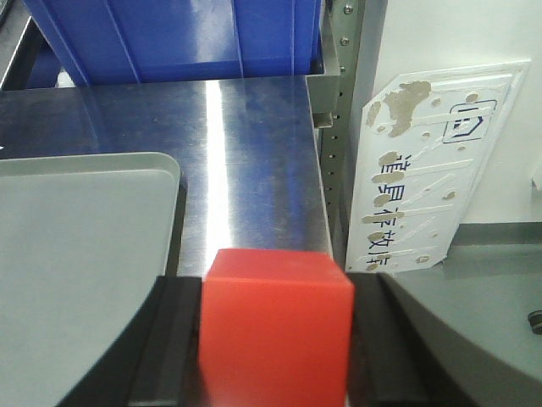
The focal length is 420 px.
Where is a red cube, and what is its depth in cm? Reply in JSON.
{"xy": [276, 326], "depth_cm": 8.4}
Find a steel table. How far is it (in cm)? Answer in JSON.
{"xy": [254, 153], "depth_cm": 43.6}
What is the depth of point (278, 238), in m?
0.366
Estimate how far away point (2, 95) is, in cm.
52.9
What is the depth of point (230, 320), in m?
0.090
